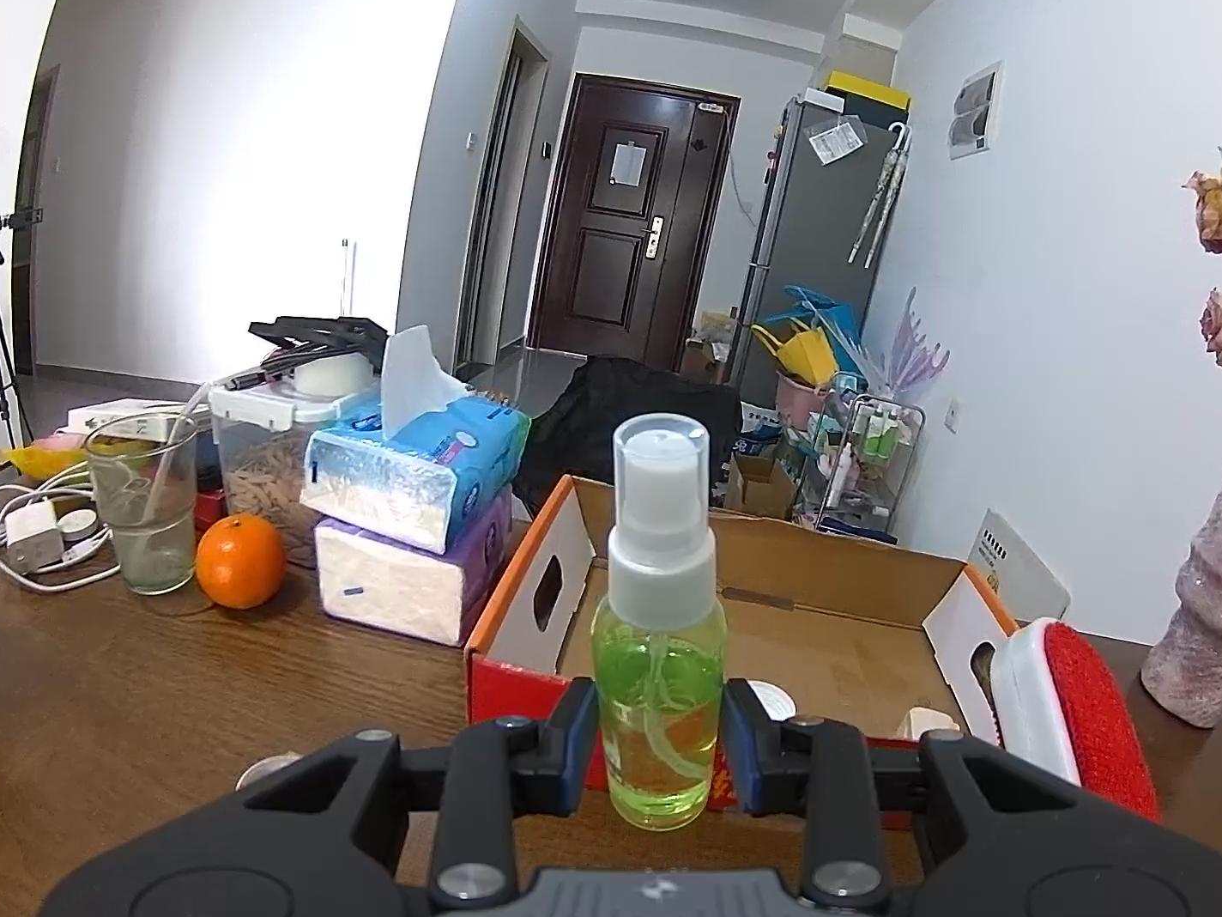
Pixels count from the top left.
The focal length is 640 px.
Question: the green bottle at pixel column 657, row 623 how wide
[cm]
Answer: 2.7 centimetres

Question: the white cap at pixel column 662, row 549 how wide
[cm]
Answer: 1.7 centimetres

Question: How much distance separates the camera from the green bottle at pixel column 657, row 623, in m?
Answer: 0.123 metres

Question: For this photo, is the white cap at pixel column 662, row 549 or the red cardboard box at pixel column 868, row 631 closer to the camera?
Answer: The white cap

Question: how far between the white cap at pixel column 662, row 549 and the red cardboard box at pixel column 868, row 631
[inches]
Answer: 16.2 inches

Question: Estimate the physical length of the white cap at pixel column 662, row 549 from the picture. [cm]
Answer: 4.1 centimetres

